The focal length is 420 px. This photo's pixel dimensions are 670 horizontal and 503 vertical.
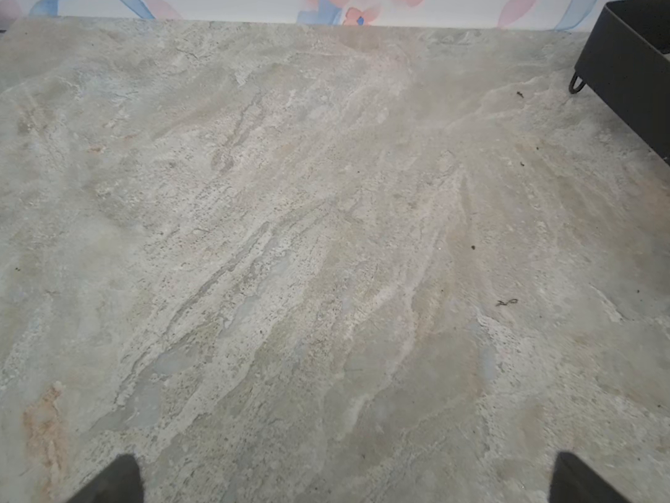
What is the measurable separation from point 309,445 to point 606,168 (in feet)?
0.962

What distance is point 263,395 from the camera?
22.3cm

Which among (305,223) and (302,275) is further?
(305,223)

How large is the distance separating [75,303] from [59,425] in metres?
0.067

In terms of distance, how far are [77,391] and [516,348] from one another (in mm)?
239

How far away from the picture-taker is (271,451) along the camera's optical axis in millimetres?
207

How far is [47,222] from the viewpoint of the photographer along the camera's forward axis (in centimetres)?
28.7

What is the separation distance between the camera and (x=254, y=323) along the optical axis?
9.68 inches

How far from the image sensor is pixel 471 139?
339 millimetres

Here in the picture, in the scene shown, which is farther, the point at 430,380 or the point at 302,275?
the point at 302,275

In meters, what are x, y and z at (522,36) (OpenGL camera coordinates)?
(0.202, 0.216, -0.434)

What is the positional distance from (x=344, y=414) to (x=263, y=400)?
1.67 inches

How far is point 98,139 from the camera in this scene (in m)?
0.336

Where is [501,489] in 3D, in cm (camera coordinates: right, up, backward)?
(7.9, -10.4, -19.8)

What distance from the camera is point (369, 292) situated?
0.844 feet

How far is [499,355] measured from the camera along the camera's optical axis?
0.770ft

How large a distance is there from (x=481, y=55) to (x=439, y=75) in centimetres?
6.0

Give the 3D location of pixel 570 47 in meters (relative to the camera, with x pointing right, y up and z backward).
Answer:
(0.248, 0.200, -0.422)

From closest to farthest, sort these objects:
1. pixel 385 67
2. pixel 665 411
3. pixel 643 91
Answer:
pixel 665 411 < pixel 643 91 < pixel 385 67

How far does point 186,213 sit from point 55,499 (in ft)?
0.536

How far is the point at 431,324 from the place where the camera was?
0.804 feet

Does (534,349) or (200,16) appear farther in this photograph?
(200,16)

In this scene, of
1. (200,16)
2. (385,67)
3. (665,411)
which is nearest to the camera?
(665,411)
